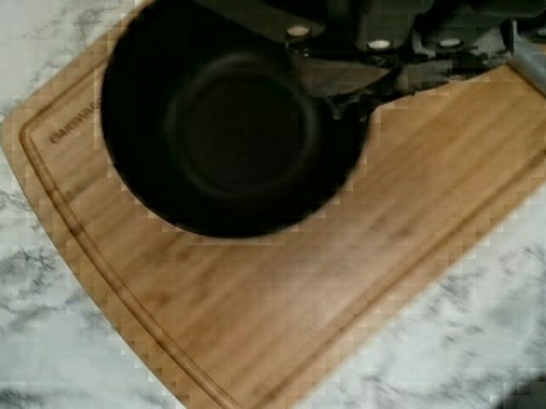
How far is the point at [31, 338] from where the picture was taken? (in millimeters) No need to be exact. The distance from the camera to the point at [31, 338] is 389 mm.
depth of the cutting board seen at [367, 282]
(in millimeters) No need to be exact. Looking through the camera, the cutting board seen at [367, 282] is about 366 mm away.
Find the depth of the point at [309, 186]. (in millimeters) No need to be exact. The point at [309, 186] has a depth from the camera of 363 mm.
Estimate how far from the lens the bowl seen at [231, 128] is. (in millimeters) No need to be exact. In camera coordinates, the bowl seen at [231, 128] has a depth of 384 mm.
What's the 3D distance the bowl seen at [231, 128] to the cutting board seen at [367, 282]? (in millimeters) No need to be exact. The cutting board seen at [367, 282] lies at a distance from the bowl seen at [231, 128] of about 147 mm.
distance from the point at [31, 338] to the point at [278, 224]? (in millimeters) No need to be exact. The vector from the point at [31, 338] to the point at [278, 224] has a length of 213 mm.
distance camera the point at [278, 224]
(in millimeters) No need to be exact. The camera is separated from the point at [278, 224] by 323 mm.
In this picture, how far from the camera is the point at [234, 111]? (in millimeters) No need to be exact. Relative to the camera, the point at [234, 111] sits at a depth of 386 mm.
